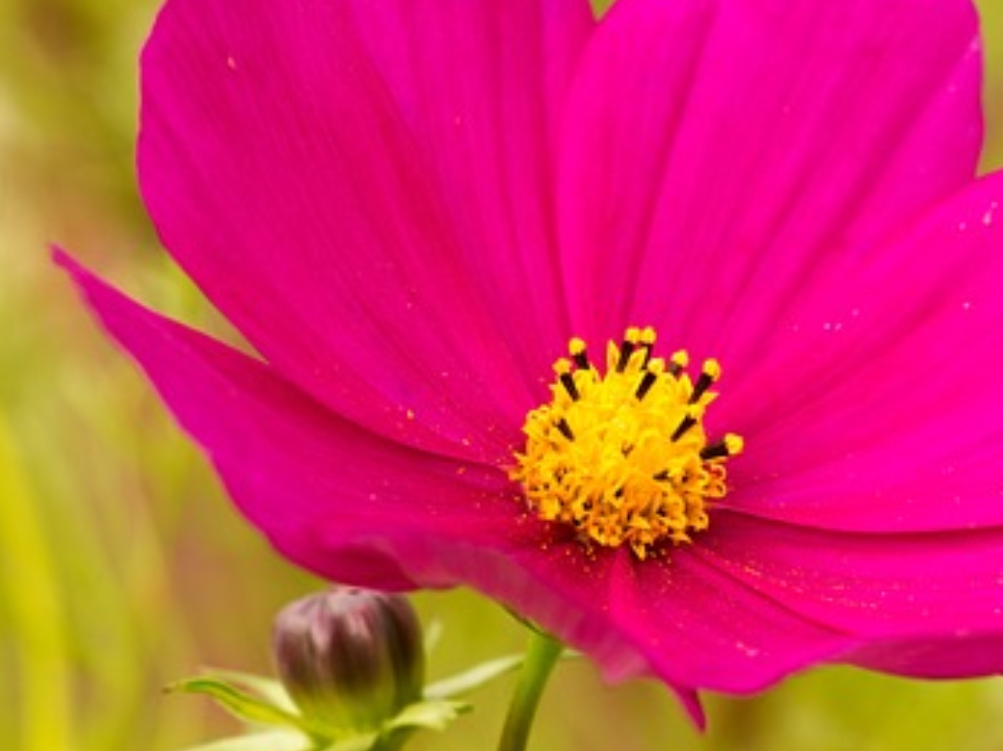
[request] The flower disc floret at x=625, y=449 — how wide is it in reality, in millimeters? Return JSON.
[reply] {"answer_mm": 12}
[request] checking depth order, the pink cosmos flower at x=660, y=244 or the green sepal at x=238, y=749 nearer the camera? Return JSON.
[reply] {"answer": "green sepal"}
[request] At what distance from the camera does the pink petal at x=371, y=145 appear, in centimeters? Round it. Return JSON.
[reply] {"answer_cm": 22}
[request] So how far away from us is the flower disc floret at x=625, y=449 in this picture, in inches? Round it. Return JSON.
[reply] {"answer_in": 9}
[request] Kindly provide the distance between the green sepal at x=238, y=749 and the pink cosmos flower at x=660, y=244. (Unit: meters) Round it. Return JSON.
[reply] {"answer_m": 0.05}
